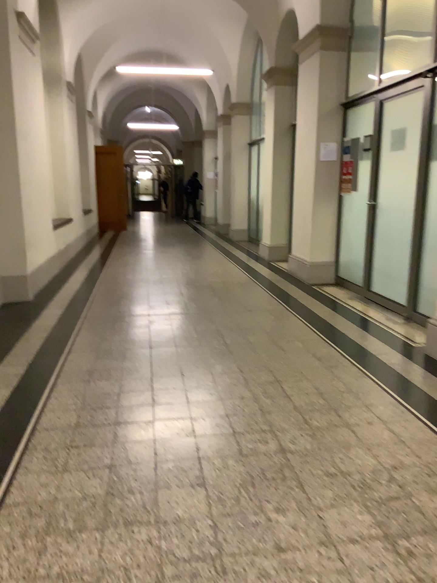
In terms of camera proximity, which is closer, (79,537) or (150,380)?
(79,537)

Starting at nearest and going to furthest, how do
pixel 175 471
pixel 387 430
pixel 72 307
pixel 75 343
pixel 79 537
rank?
pixel 79 537 < pixel 175 471 < pixel 387 430 < pixel 75 343 < pixel 72 307

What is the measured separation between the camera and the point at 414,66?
13.7 ft

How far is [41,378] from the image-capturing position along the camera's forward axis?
3162 mm

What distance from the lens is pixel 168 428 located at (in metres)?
2.50

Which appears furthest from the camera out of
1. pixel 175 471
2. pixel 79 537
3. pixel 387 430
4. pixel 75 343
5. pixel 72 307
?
pixel 72 307

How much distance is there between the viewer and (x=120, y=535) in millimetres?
1724

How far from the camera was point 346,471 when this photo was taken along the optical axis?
6.94ft

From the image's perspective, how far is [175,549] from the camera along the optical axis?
1.66 m

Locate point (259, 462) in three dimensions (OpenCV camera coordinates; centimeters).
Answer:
(19, 80, 219)

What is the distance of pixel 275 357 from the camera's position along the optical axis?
3.54 meters

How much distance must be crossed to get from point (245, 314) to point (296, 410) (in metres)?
2.03

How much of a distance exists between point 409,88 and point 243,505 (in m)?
4.01

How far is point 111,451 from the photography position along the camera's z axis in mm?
2273

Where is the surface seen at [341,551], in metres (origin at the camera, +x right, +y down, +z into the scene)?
(0.42, 0.91, 1.65)

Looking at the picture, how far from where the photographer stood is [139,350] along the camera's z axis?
3.68 meters

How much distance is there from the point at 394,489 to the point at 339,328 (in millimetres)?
2340

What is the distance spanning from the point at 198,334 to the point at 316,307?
145cm

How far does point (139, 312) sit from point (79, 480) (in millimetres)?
2741

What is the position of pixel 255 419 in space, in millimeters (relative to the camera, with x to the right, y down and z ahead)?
(201, 721, 2600)

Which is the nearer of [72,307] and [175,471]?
[175,471]

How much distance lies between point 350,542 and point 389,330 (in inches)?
108
